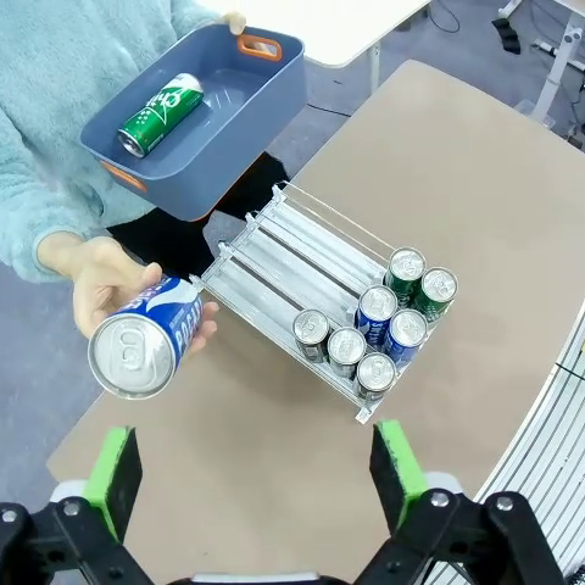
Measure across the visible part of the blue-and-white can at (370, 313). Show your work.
Physical span ≈ 4.4 cm
Edges: (358, 308), (389, 321)
Apparent span = √((389 − 358)² + (321 − 308)²) = 34 px
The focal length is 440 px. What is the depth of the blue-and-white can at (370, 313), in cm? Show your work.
Distance = focal length × physical span / apparent span = 440 × 4.4 / 34 = 56.9 cm
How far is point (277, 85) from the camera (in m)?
0.528
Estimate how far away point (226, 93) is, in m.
0.631
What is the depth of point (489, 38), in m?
2.121
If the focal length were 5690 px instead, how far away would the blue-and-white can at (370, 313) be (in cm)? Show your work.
Distance = focal length × physical span / apparent span = 5690 × 4.4 / 34 = 736.4 cm
